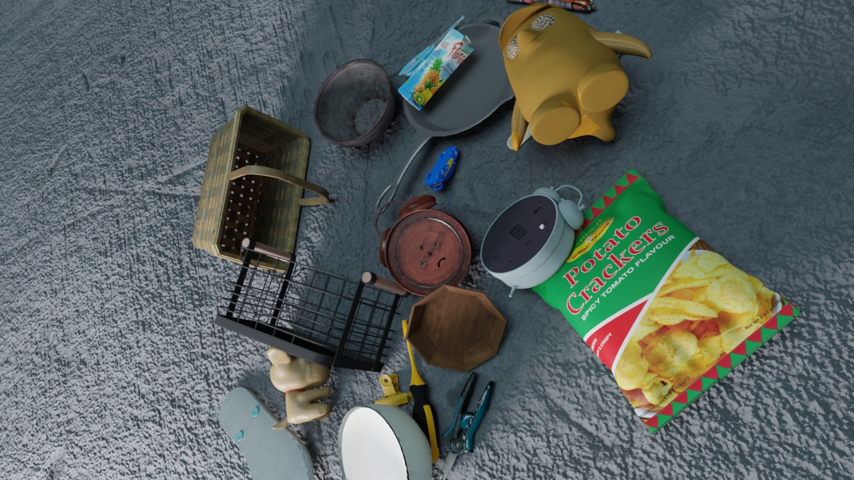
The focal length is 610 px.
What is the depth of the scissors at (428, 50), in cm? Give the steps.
Edges: (402, 75), (462, 15)
Physical size across the line of sight ≈ 13.3 cm
Size in the image = sqrt((462 - 402)^2 + (75 - 15)^2) = 85 px
Distance = focal length * physical size / size in the image = 610 * 13.3 / 85 = 95.4 cm
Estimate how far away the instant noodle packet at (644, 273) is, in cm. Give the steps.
Edges: (587, 208), (726, 374)
Physical size across the line of sight ≈ 25.1 cm
Size in the image = sqrt((726 - 587)^2 + (374 - 208)^2) = 217 px
Distance = focal length * physical size / size in the image = 610 * 25.1 / 217 = 70.6 cm
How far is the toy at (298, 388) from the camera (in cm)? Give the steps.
Edges: (275, 348), (275, 429)
Physical size across the line of sight ≈ 12.0 cm
Size in the image = 429 - 348 = 81 px
Distance = focal length * physical size / size in the image = 610 * 12.0 / 81 = 90.4 cm
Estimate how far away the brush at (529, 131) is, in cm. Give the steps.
Edges: (618, 29), (509, 148)
Physical size across the line of sight ≈ 22.7 cm
Size in the image = sqrt((618 - 509)^2 + (148 - 29)^2) = 161 px
Distance = focal length * physical size / size in the image = 610 * 22.7 / 161 = 86.0 cm
